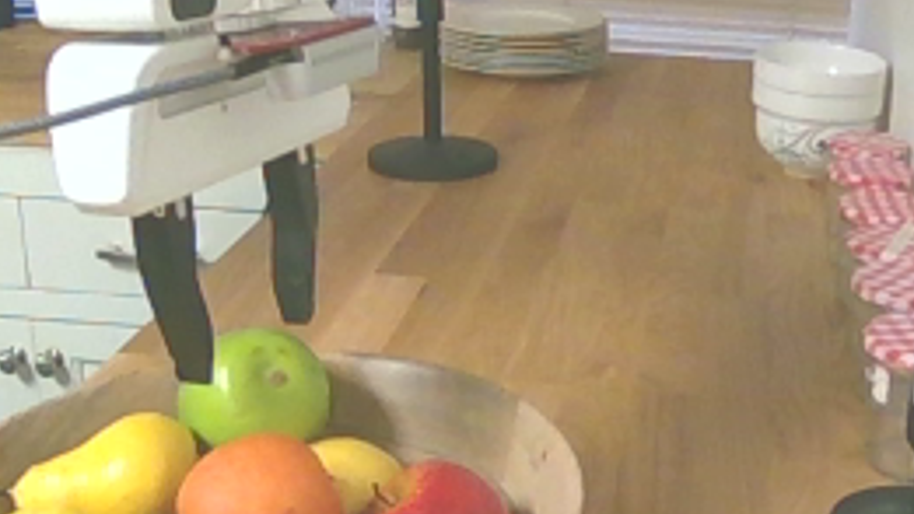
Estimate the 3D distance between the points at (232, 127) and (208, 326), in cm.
9.7
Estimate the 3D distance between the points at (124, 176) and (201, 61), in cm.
7.4
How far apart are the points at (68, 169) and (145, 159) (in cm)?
3.2
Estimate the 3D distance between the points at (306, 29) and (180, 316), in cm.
16.3
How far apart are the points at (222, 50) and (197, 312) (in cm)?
12.5
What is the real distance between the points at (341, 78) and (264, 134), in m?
0.078
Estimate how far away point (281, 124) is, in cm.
69.0
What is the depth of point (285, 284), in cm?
73.4
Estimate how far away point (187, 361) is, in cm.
65.7
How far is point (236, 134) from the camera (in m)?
0.654
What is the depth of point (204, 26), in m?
0.611
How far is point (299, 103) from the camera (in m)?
0.704
